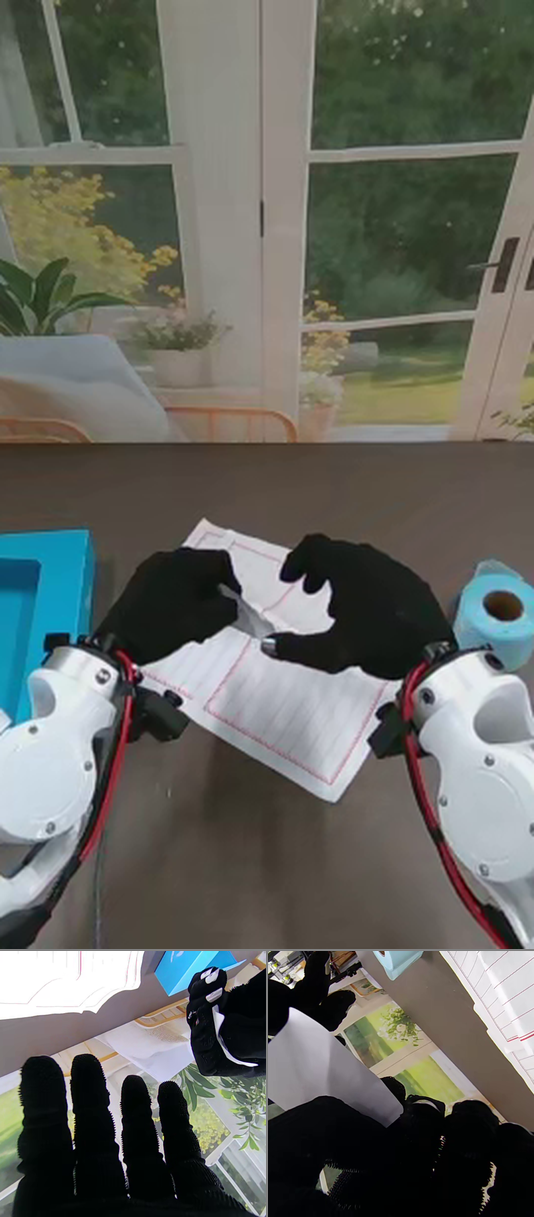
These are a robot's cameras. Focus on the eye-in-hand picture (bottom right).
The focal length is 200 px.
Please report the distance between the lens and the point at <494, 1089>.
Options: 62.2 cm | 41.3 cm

41.3 cm

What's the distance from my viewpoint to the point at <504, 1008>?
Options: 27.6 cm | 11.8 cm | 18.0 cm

18.0 cm

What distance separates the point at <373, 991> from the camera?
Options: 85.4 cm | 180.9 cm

85.4 cm

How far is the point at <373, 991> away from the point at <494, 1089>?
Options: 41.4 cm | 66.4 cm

66.4 cm

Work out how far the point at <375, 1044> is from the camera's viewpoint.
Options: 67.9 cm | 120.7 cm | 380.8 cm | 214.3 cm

67.9 cm

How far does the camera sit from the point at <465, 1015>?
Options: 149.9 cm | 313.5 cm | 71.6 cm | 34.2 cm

34.2 cm

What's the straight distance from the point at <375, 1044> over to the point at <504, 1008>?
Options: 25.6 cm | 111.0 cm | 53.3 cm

53.3 cm

